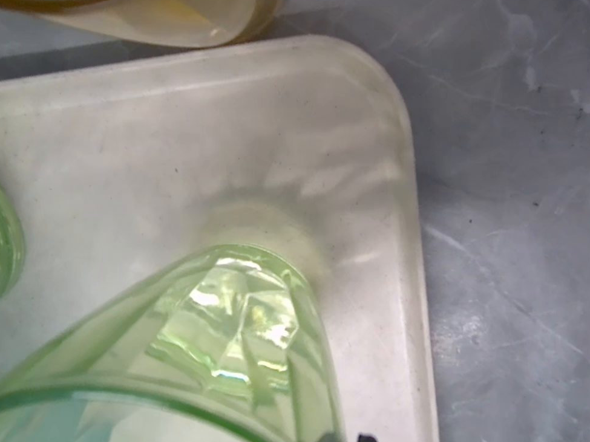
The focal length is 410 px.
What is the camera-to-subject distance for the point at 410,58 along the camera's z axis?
15.0 cm

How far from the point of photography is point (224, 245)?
0.169m

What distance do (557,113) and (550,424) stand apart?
0.128 m

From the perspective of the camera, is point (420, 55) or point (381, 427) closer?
point (420, 55)

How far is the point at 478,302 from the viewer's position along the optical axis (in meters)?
0.165

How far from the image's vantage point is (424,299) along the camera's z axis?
0.159 m

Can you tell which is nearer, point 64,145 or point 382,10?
point 382,10

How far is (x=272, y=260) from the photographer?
0.168 meters

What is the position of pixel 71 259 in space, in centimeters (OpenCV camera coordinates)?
(-9.0, 1.5, 17.8)

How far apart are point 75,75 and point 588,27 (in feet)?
0.616

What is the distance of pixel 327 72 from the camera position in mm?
151

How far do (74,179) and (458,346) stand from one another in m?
0.170

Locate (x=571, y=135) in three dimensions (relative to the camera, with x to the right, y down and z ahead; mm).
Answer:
(108, -31, 148)

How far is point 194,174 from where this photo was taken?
0.542 feet

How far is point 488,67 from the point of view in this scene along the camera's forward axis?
14.7 cm

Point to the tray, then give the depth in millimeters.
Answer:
[402, 253], 161 millimeters

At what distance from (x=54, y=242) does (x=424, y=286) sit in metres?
0.151
